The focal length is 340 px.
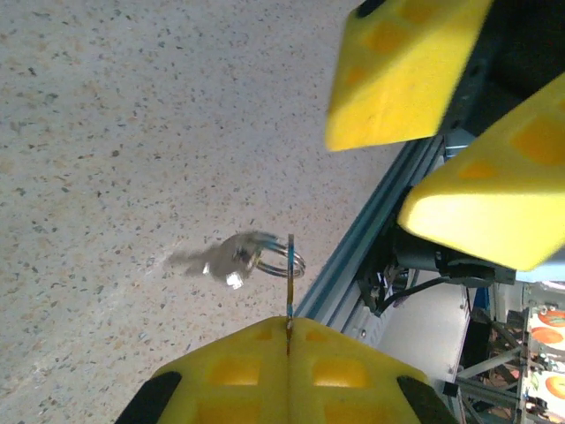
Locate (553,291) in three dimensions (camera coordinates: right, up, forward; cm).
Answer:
(97.4, -28.8, 121.9)

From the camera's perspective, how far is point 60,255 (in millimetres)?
161

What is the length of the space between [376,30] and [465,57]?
0.033 m

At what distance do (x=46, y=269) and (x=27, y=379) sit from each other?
0.159 feet

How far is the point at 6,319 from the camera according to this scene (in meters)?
0.145

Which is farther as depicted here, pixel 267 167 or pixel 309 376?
pixel 267 167

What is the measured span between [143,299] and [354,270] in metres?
0.257

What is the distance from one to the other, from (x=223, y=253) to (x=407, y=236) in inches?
10.81

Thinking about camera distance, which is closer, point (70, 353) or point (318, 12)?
point (70, 353)

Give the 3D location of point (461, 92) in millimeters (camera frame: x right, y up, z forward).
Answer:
(64, 43, 122)

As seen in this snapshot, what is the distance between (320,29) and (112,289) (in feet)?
0.943

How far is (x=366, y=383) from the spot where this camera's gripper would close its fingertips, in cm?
3.3

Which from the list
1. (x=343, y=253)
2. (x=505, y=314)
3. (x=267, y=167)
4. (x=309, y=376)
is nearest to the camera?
(x=309, y=376)

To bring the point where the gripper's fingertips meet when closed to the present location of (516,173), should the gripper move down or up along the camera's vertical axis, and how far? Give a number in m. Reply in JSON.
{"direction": "up", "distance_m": 0.042}

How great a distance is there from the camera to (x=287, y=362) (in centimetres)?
6.7

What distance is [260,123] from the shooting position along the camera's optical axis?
26.5 centimetres

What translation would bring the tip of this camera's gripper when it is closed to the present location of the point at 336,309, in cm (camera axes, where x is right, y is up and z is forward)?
(5.7, -7.0, 27.2)

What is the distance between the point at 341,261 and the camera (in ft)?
1.212

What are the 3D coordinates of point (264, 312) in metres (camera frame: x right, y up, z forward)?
(-0.014, -0.080, 0.275)

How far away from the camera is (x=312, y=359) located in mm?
68

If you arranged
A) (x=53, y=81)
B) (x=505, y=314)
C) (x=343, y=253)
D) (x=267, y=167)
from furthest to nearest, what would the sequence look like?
(x=505, y=314)
(x=343, y=253)
(x=267, y=167)
(x=53, y=81)

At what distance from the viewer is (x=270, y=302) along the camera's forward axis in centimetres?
28.0

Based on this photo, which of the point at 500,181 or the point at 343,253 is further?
the point at 343,253

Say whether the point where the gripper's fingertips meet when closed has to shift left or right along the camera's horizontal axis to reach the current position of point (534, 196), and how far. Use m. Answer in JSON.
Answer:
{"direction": "right", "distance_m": 0.048}

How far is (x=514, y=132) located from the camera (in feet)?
0.237

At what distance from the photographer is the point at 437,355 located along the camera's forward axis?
69.2 cm
